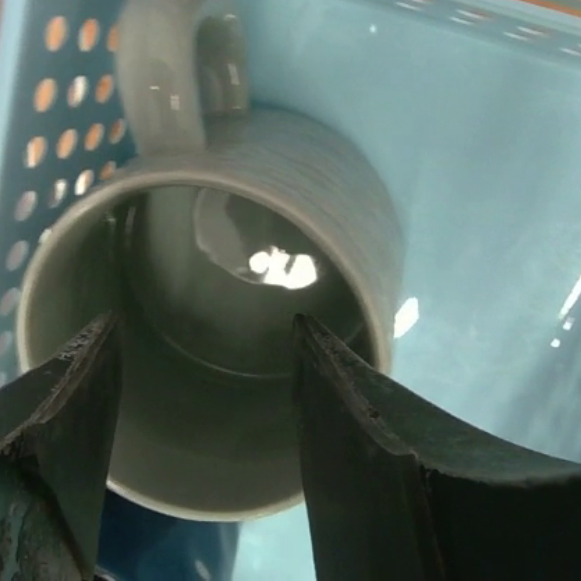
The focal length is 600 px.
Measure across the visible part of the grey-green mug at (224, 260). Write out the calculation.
Actual size ≈ 7.4 cm
Opposite edges: (73, 204), (392, 322)
Size in the image = sqrt((392 - 73)^2 + (322 - 204)^2) = 340 px
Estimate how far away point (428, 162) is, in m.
0.189
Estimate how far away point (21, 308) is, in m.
0.142
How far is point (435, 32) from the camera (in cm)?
17.7
